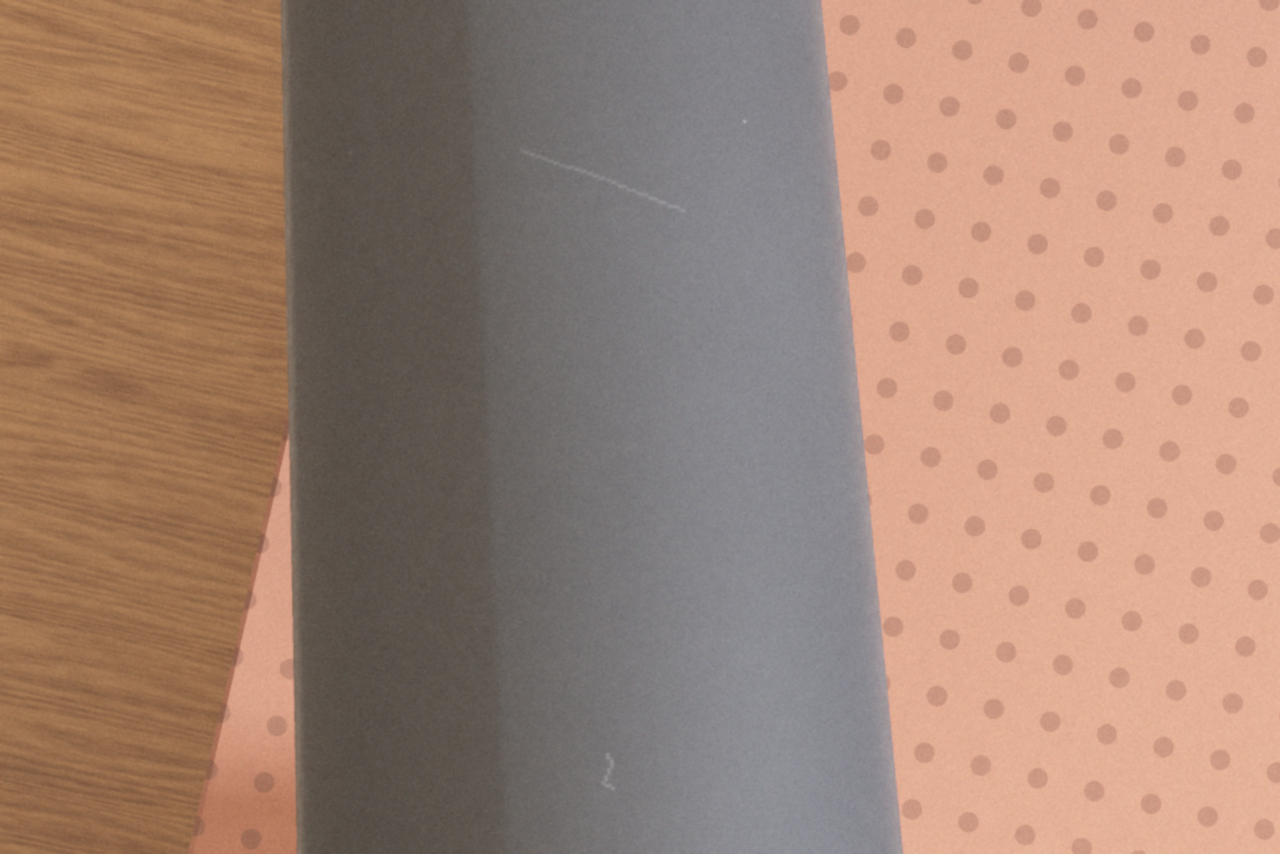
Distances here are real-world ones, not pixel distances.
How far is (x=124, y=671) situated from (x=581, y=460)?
4.484ft

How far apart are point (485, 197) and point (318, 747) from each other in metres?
0.072

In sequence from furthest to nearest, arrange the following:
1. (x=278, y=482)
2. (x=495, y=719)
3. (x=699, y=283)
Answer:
(x=278, y=482)
(x=699, y=283)
(x=495, y=719)

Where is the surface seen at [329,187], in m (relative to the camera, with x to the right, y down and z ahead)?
(-0.041, -0.032, 0.424)

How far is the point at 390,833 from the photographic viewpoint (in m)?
0.381

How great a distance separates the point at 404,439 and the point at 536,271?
2.7 cm

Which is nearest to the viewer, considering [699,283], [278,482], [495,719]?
[495,719]

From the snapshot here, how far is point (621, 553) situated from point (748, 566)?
1.6cm

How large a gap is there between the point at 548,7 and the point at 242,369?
1.327 meters

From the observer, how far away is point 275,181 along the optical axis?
1.731 meters

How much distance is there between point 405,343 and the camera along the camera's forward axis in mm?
404

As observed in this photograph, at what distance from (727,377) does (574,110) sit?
0.040 metres

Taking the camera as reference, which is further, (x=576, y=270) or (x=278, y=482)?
(x=278, y=482)

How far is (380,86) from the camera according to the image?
0.420 m

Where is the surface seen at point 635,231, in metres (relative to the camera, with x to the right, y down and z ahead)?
(-0.001, -0.025, 0.405)

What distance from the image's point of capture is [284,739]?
1075 mm

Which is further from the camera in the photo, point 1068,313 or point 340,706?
point 1068,313

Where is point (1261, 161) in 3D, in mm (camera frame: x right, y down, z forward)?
(209, -89, 1078)

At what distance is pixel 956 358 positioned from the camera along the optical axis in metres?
1.077

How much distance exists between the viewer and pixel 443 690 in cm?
38.4

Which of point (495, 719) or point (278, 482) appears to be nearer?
point (495, 719)

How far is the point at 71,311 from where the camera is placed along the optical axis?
5.674ft

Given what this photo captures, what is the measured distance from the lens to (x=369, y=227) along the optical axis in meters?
0.413
